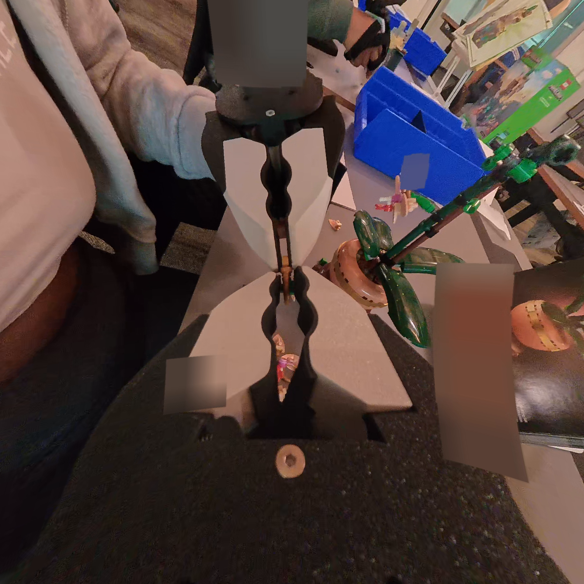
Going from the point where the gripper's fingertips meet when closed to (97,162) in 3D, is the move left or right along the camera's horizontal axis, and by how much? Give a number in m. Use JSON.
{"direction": "left", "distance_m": 0.187}

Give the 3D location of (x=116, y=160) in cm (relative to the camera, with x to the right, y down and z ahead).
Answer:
(-17.1, -12.8, 23.9)

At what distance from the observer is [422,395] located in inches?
2.59

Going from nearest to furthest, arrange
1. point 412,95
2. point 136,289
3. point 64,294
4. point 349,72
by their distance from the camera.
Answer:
point 64,294
point 136,289
point 412,95
point 349,72

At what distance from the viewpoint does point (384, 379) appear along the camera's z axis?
0.070 meters

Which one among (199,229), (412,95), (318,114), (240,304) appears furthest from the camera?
(199,229)

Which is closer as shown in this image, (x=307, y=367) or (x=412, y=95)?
(x=307, y=367)

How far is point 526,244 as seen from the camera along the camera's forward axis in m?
2.384

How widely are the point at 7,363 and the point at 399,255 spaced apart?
0.338m

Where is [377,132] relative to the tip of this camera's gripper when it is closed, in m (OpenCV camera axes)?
(0.164, -0.293, 0.325)

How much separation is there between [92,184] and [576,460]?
0.695 meters

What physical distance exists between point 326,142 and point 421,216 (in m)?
0.456

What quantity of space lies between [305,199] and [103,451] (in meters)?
0.125

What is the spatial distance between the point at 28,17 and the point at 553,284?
20.79 inches

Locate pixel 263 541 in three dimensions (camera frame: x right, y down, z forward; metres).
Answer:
(-0.005, 0.040, 0.040)

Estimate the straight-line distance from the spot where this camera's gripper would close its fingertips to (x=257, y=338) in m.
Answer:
0.067

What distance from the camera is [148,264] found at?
0.343m

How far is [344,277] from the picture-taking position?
25.3 cm

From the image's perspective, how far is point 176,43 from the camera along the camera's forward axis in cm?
177.4

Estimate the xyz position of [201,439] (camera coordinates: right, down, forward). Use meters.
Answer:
(-0.022, 0.035, 0.058)

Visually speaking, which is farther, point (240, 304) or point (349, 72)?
point (349, 72)

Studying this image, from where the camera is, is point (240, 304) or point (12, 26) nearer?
point (240, 304)

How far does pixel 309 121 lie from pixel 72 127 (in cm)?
21.9

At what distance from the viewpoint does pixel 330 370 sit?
72 millimetres

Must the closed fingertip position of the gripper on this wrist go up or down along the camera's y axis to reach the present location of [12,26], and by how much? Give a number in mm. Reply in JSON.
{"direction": "up", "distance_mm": 167}

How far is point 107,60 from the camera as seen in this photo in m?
0.242

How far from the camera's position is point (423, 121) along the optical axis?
22.19 inches
